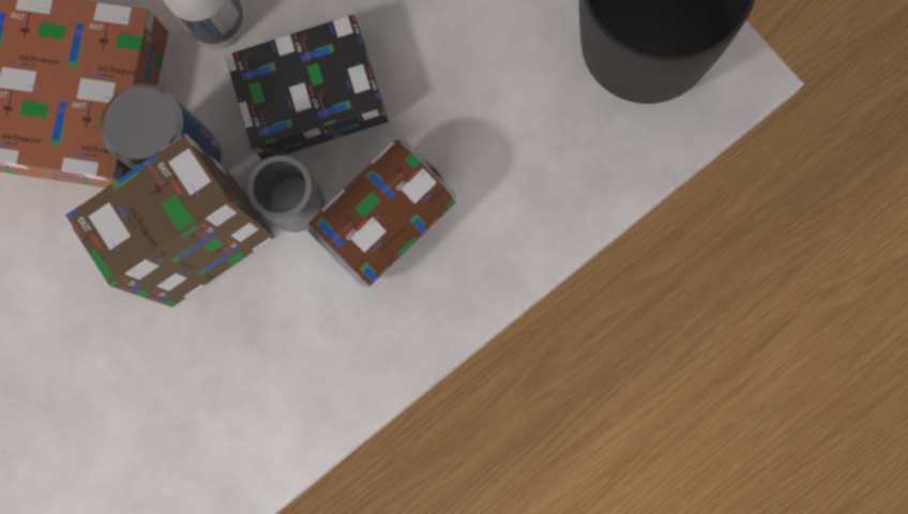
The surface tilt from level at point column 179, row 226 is 0 deg.
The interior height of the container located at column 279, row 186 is 6 cm.
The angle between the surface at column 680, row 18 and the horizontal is 0 deg.
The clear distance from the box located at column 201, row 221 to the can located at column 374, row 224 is 4 cm.
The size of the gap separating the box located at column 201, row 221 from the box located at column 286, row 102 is 3 cm.
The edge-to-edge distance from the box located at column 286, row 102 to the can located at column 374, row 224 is 3 cm.
